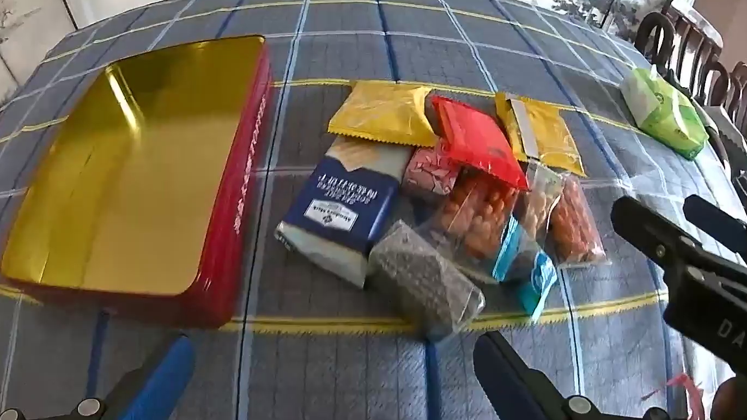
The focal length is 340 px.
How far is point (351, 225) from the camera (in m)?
0.19
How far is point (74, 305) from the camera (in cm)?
16.3
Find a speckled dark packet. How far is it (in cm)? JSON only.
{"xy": [433, 293], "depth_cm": 15.4}
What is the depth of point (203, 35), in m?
0.35
